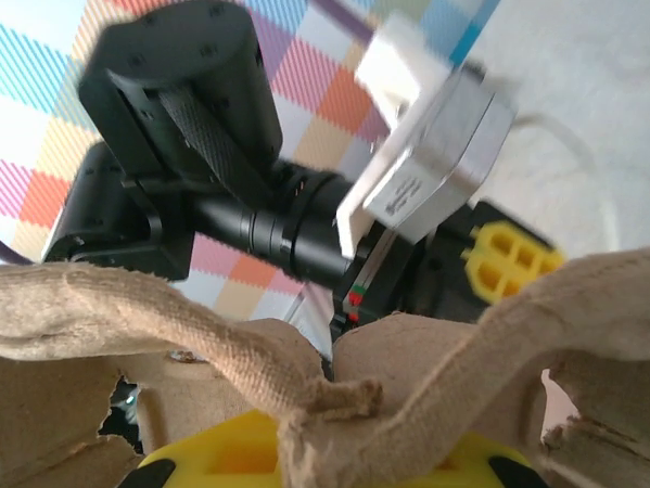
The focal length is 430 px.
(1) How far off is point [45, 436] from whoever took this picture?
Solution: approximately 8.9 cm
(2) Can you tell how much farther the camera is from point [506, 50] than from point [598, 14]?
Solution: approximately 10.9 cm
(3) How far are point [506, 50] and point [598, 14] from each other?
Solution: approximately 12.7 cm
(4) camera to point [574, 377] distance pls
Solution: approximately 8.8 cm
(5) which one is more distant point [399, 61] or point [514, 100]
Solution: point [514, 100]
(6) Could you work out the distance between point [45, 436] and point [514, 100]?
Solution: approximately 63.3 cm
